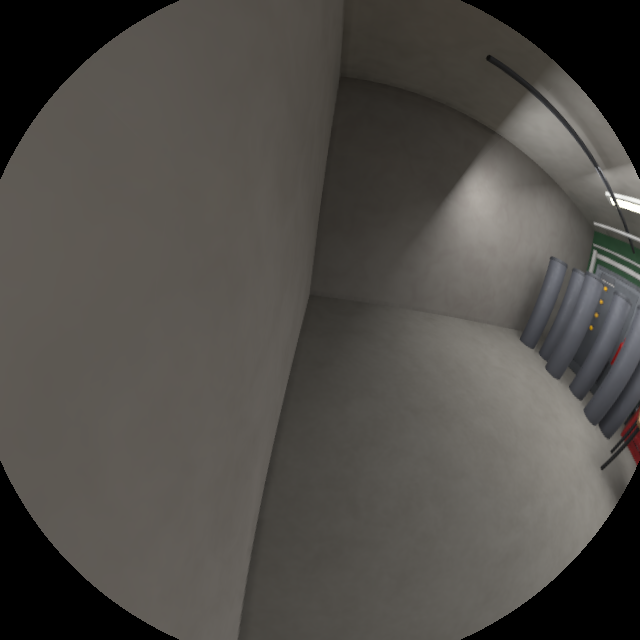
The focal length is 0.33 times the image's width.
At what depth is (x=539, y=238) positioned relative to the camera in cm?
224.4

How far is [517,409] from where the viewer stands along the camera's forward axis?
132.3cm

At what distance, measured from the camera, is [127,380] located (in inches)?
4.86

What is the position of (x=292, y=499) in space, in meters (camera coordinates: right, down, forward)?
(-0.137, 0.897, 0.778)

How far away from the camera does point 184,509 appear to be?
17.1cm

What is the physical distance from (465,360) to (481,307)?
1725 mm

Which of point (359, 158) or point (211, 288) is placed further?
point (359, 158)

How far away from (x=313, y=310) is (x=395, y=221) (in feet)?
5.47

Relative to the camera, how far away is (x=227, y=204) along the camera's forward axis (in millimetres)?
263

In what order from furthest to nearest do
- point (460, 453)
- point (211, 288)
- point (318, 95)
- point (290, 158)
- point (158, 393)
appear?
point (460, 453), point (318, 95), point (290, 158), point (211, 288), point (158, 393)

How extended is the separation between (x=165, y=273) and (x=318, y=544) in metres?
1.16

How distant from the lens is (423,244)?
265.9 centimetres

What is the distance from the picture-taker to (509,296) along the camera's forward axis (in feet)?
9.45

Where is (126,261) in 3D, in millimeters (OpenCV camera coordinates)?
(-154, -47, 113)

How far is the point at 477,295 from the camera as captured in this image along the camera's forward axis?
115.89 inches

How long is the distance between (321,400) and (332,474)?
56.0 centimetres

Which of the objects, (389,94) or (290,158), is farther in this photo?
(389,94)

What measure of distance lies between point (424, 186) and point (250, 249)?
9.767 ft

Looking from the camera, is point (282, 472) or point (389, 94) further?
point (389, 94)

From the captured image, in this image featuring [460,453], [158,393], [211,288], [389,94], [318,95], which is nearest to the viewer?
[158,393]

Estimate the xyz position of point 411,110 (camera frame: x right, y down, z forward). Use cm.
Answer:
(128.2, -293.5, 168.8)

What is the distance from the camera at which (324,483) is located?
2.888 ft

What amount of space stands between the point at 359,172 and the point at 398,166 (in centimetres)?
55.8
